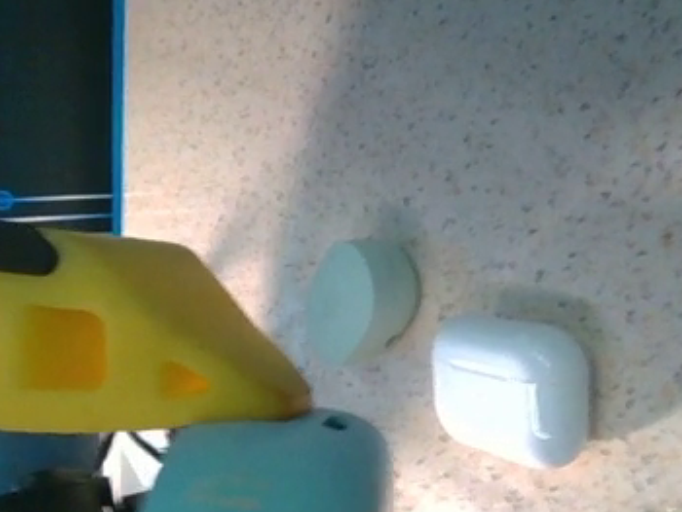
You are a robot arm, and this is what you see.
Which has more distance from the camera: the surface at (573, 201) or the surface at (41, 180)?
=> The surface at (41, 180) sits farther back.
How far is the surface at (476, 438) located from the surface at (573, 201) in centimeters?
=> Around 8.2 cm, point to point.
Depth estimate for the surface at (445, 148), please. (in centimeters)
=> Depth: 28.2 cm.
